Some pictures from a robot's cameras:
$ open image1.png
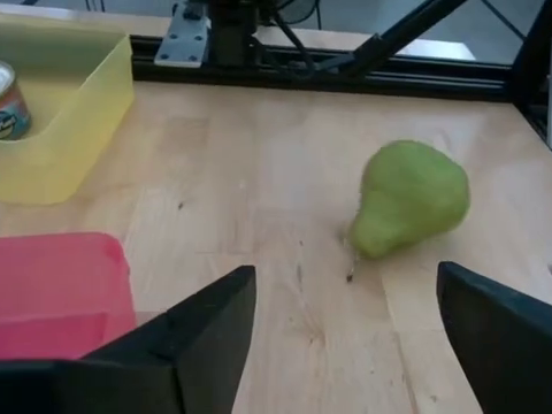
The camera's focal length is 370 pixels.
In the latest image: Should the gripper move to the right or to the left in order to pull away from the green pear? Left
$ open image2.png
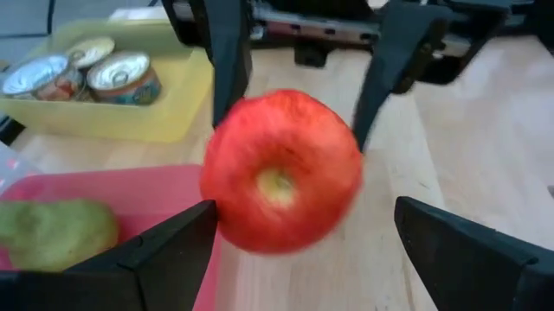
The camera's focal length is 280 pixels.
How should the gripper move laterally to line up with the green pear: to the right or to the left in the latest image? Left
